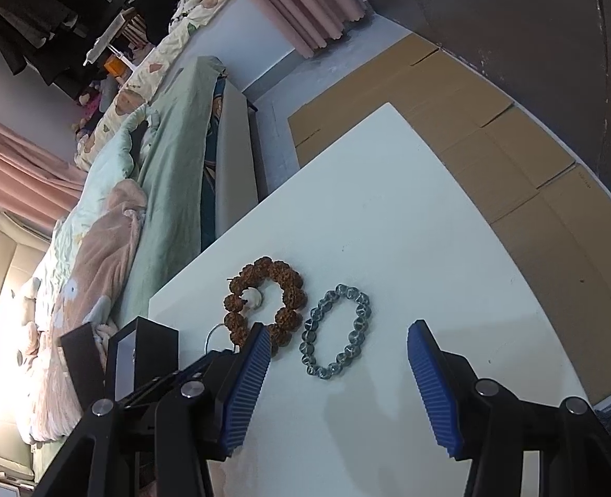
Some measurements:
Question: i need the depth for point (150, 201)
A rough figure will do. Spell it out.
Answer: Seventy centimetres.

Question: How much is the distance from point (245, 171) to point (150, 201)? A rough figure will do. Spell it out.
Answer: Forty-four centimetres.

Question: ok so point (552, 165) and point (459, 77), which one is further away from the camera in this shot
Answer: Point (459, 77).

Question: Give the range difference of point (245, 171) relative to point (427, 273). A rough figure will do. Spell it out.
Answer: Eighty-seven centimetres.

